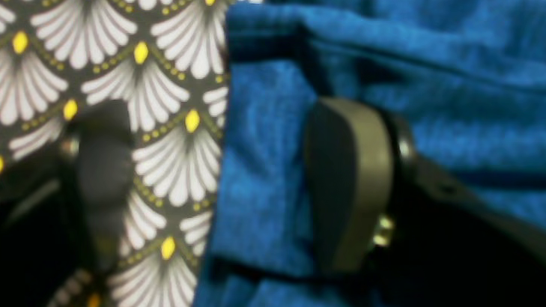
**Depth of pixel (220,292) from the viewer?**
approximately 12.2 cm

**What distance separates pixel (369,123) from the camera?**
approximately 8.6 cm

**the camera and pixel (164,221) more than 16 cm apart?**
no

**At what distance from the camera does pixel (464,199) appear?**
approximately 7.7 cm

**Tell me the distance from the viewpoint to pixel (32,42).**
approximately 12.1 cm

